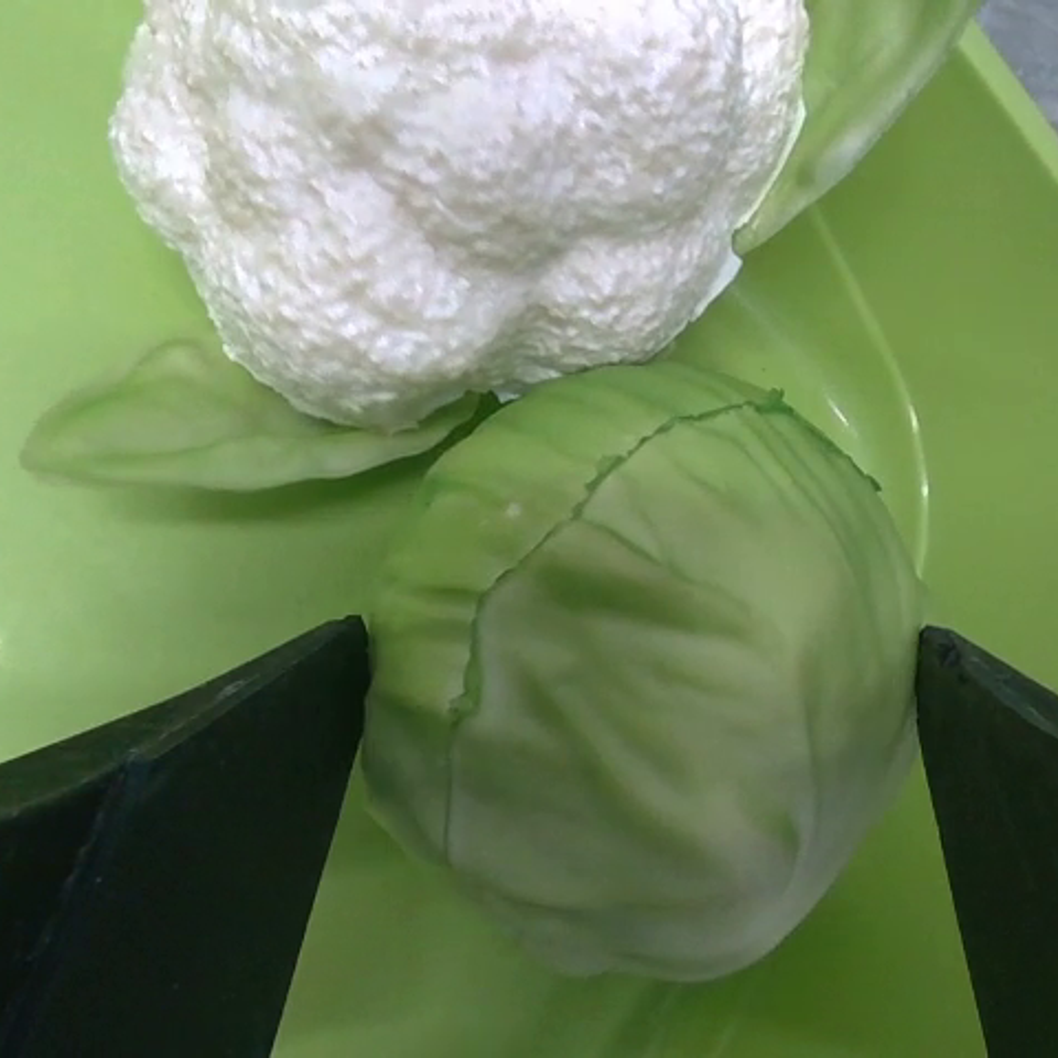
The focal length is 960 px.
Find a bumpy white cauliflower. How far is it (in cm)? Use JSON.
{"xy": [450, 181], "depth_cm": 12.6}
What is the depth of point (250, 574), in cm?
17.6
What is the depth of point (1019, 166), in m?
0.188
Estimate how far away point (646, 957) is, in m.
0.129
